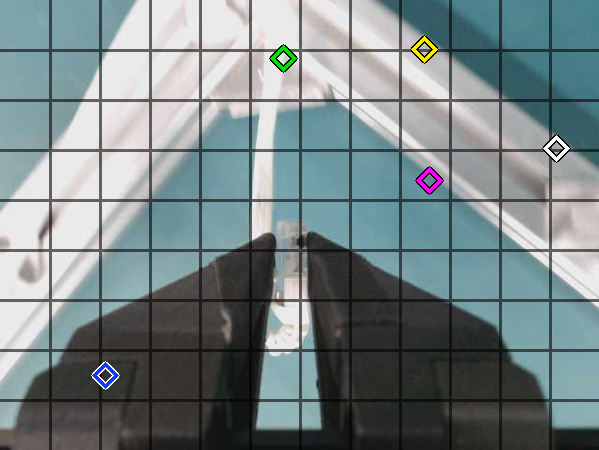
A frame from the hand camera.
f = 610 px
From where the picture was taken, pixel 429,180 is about 22.1 cm away.
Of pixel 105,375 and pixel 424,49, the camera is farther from pixel 424,49.
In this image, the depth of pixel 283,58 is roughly 21.0 cm.
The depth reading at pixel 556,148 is 19.5 cm.
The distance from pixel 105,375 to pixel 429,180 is 17.0 cm.
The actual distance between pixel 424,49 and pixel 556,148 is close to 5.3 cm.
